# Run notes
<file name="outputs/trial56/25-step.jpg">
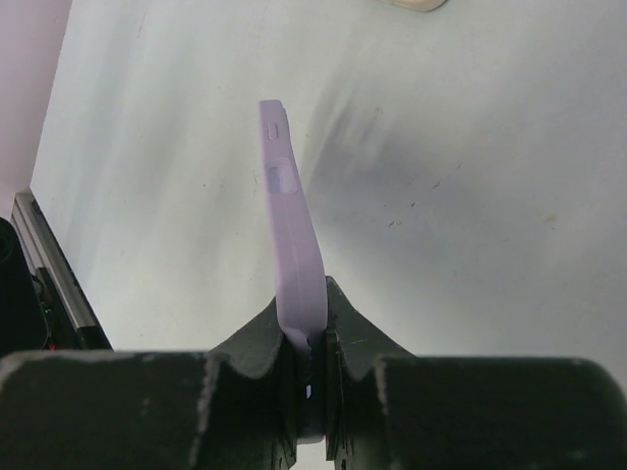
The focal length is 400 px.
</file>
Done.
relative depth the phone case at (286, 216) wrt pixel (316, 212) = -140 millimetres
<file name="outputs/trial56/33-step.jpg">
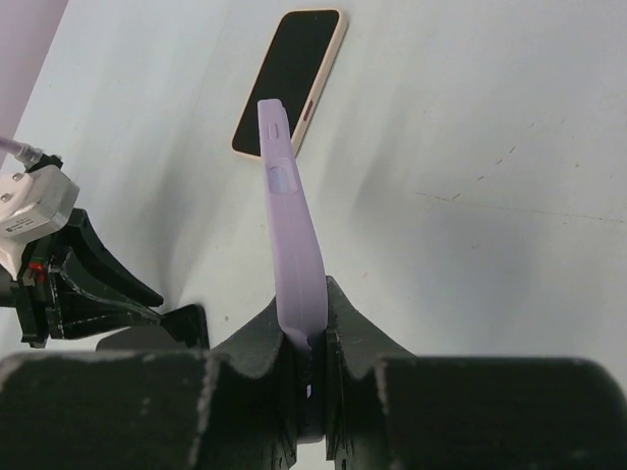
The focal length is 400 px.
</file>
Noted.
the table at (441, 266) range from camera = 266 millimetres
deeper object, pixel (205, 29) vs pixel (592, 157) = pixel (205, 29)
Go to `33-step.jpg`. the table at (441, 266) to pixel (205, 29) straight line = 392 millimetres
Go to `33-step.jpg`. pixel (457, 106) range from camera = 287 millimetres
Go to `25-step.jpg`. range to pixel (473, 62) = 192 millimetres
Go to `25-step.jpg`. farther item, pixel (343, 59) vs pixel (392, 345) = pixel (343, 59)
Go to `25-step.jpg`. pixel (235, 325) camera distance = 296 millimetres
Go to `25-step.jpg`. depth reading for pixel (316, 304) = 95 millimetres
